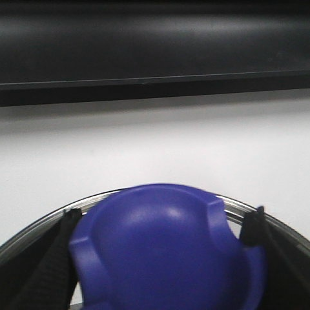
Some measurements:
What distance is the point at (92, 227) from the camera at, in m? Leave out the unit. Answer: 0.098
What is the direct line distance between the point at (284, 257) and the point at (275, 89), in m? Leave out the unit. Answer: 0.315
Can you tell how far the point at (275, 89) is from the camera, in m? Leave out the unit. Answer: 0.362
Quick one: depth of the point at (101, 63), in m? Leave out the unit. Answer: 0.324
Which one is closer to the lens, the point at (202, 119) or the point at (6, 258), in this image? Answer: point at (6, 258)
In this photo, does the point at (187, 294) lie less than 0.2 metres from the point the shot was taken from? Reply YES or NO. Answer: YES.
